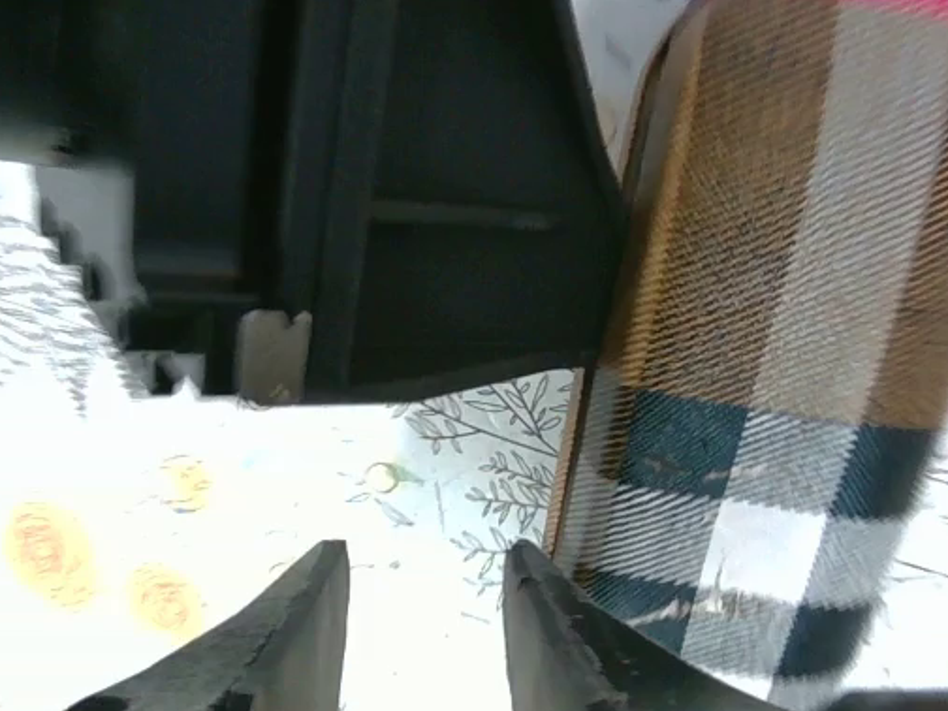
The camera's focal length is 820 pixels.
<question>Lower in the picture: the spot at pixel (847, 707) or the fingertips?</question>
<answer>In the picture, the spot at pixel (847, 707) appears lower than the fingertips.</answer>
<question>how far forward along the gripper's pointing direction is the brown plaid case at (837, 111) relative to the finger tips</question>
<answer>0.033 m ahead.</answer>
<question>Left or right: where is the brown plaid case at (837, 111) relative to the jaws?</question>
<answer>I'd say right.</answer>
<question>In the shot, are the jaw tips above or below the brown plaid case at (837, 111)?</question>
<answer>In the shot, the jaw tips are below the brown plaid case at (837, 111).</answer>
